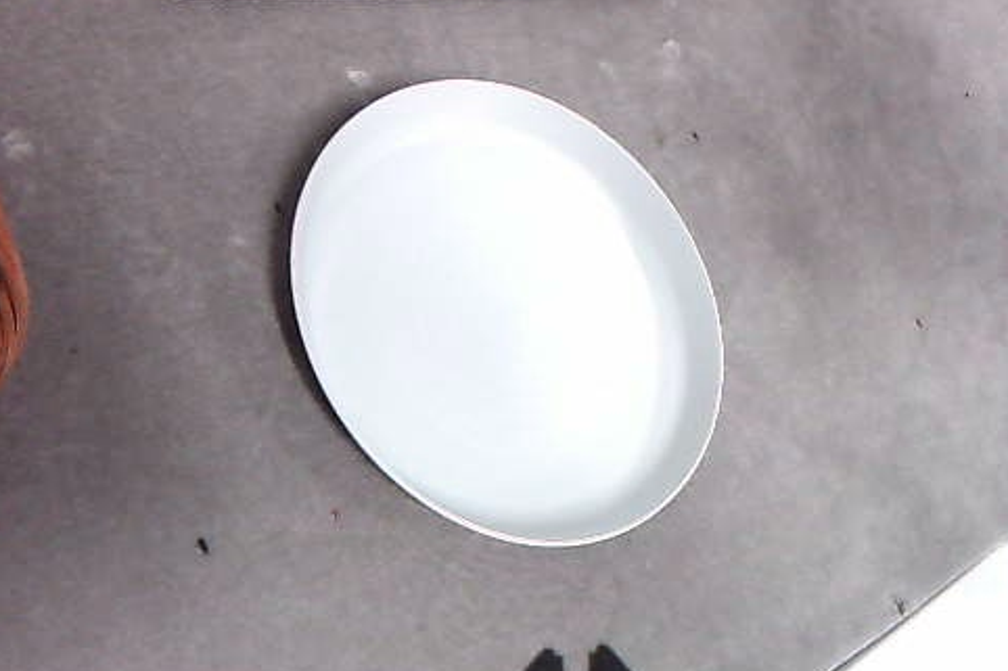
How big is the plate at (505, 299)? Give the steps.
Actual size: about 18.6 cm
Edges: (332, 137), (681, 486)
Apparent size = sqrt((681 - 332)^2 + (486 - 137)^2) = 494 px
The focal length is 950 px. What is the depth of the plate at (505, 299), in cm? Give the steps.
Depth = focal length * actual size / apparent size = 950 * 18.6 / 494 = 35.8 cm
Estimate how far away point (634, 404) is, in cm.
39.5
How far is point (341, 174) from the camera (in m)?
0.341
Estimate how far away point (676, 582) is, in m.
0.390
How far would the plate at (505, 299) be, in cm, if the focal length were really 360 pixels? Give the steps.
Depth = focal length * actual size / apparent size = 360 * 18.6 / 494 = 13.6 cm
